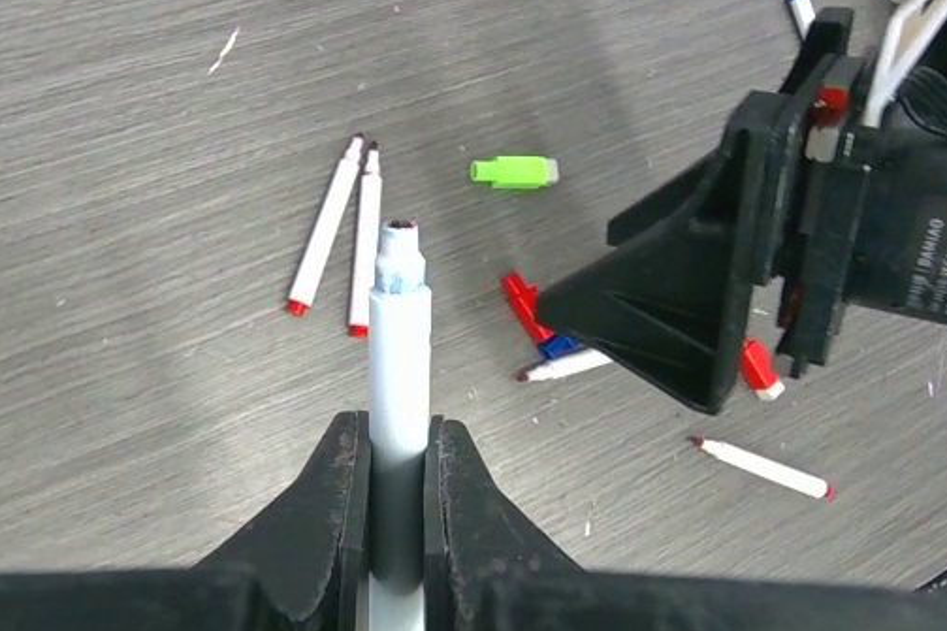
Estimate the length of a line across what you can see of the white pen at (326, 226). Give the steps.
Physical size ≈ 8.5 cm
Endpoints: (294, 315), (360, 134)
Size in the image = √((360 − 294)² + (315 − 134)²) = 193 px
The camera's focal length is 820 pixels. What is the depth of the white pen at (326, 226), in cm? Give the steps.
Distance from the camera = focal length × physical size / size in the image = 820 × 8.5 / 193 = 36.1 cm
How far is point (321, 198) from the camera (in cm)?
35.4
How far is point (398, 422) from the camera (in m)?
0.113
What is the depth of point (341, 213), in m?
0.351
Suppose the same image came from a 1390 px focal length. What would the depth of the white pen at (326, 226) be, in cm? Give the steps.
Distance from the camera = focal length × physical size / size in the image = 1390 × 8.5 / 193 = 61.2 cm
